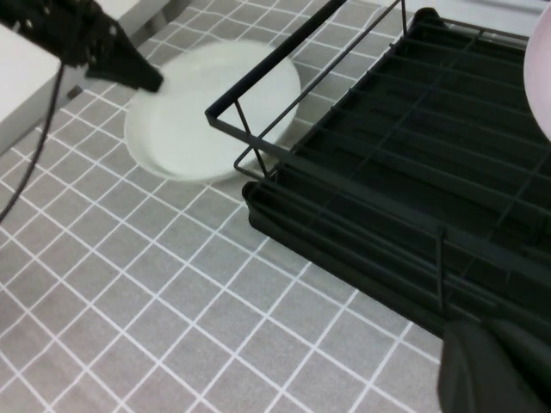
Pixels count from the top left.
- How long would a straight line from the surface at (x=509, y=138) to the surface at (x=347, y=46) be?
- 24.1 centimeters.
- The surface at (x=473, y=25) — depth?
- 53.9 centimeters.
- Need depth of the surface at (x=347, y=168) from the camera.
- 46.8 centimeters.
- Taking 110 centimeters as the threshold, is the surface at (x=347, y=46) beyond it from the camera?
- Nope.
